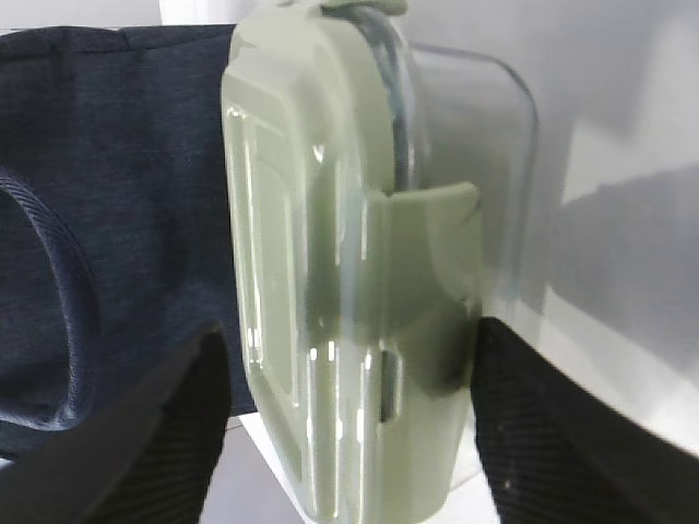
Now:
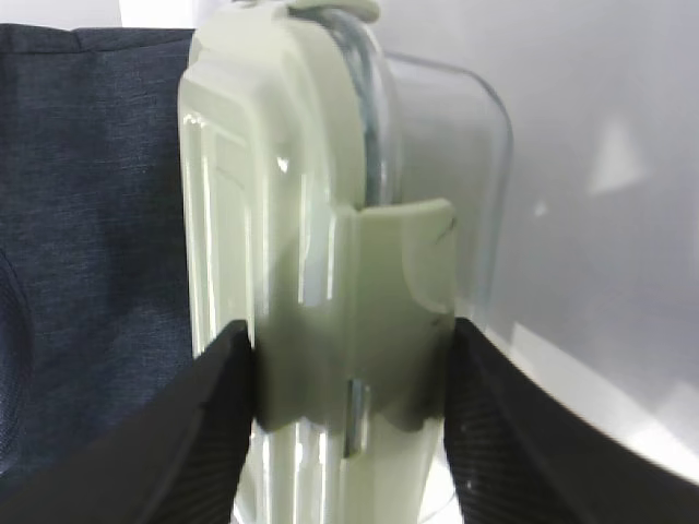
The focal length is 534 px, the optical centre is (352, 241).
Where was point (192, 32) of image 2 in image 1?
[233, 27]
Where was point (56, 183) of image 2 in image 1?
[111, 171]
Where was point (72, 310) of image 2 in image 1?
[130, 285]
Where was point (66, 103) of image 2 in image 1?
[117, 98]
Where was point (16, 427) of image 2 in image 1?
[88, 385]
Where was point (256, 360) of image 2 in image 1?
moved
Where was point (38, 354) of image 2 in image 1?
[102, 323]
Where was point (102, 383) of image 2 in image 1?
[156, 350]
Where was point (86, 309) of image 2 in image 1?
[142, 284]
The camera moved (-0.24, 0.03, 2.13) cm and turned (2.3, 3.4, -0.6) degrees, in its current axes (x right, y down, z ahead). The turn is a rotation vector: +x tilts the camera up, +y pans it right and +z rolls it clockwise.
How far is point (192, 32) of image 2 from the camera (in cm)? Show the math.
Same point in image 1: (233, 27)
Lens distortion: small
Without the rotation = (233, 27) rotated by (-2.3, -3.4, 0.6) degrees = (203, 47)
Parallax in y = 47 − 32 = 15 px
Pixels from centre = 47 − 241 = -194 px
Depth = (focal length × move down − pixels from centre × move ahead) ÷ parallax = (534 × 0.03 − (-194) × 2.13) ÷ 15 = (16.02 − (-413.22)) ÷ 15 = 429.24 ÷ 15 = 28.6 cm
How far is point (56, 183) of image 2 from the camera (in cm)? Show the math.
Same point in image 1: (111, 171)
Lens distortion: small
Without the rotation = (111, 171) rotated by (-2.3, -3.4, 0.6) degrees = (74, 188)
Parallax in x = 74 − 56 = 18 px
Pixels from centre = 74 − 352 = -278 px
Depth = (focal length × move right − pixels from centre × move ahead) ÷ parallax = (534 × (-0.24) − (-278) × 2.13) ÷ 18 = (-128.16 − (-592.14)) ÷ 18 = 463.98 ÷ 18 = 25.8 cm
